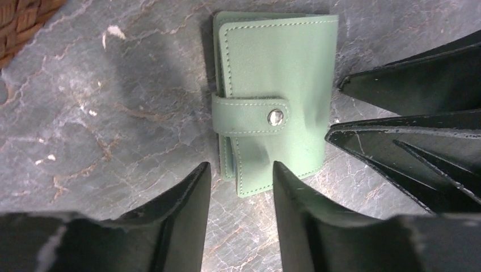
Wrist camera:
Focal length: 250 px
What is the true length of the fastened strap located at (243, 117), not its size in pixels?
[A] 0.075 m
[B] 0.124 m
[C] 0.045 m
[C] 0.045 m
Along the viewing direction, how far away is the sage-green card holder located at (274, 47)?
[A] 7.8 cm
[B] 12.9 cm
[B] 12.9 cm
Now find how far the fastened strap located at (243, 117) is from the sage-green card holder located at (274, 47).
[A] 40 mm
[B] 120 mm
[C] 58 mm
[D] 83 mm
[A] 40 mm
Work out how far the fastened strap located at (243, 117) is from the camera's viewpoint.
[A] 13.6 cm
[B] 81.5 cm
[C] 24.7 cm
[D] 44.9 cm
[A] 13.6 cm
